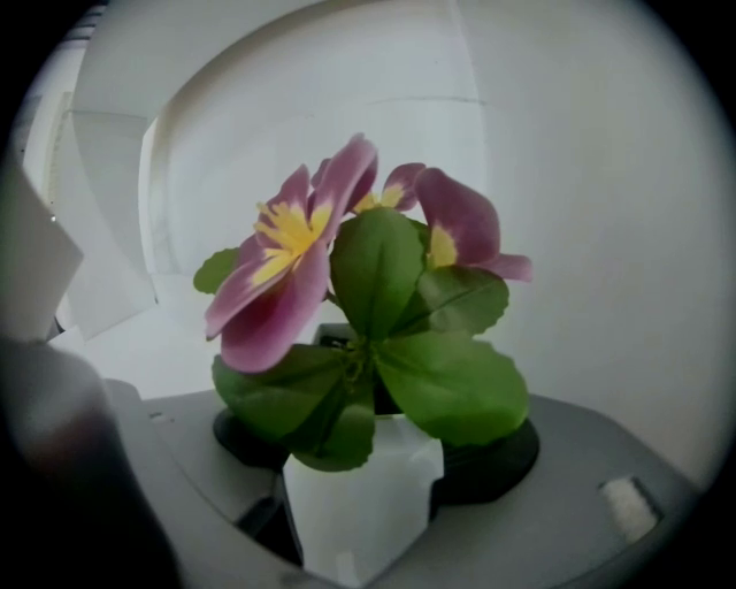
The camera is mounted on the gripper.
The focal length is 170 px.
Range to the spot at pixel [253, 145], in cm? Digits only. 16.8
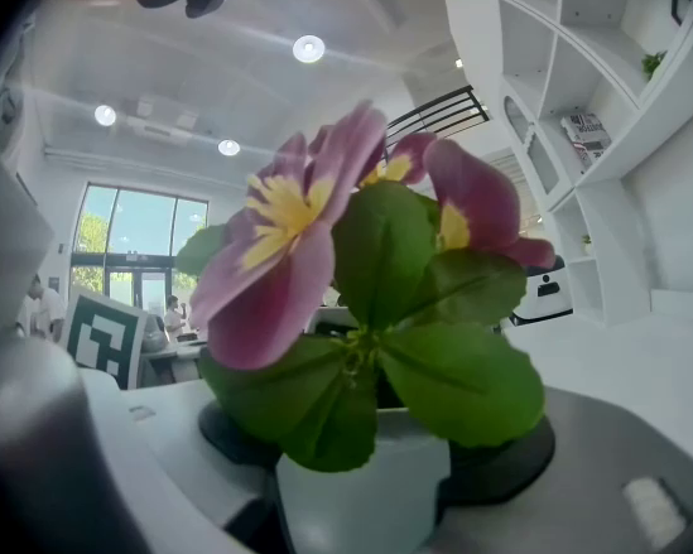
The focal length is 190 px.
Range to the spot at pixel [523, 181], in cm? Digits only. 203.3
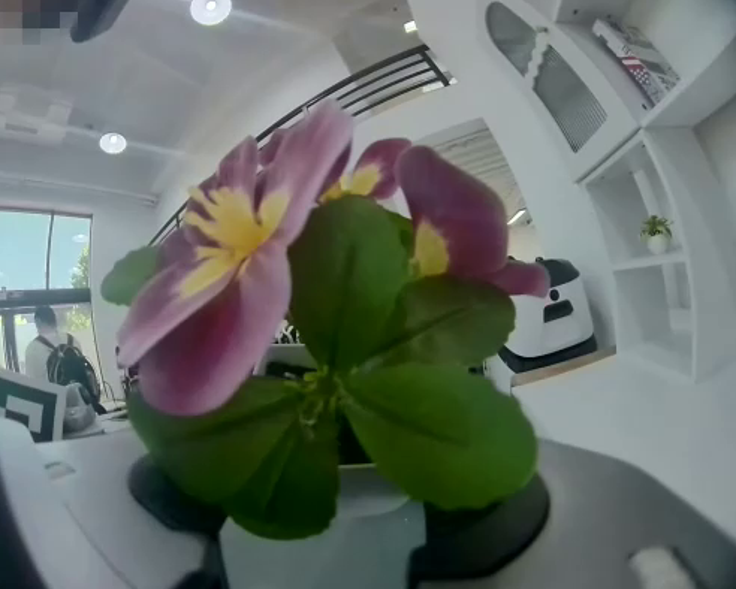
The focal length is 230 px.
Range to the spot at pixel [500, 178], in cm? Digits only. 271.9
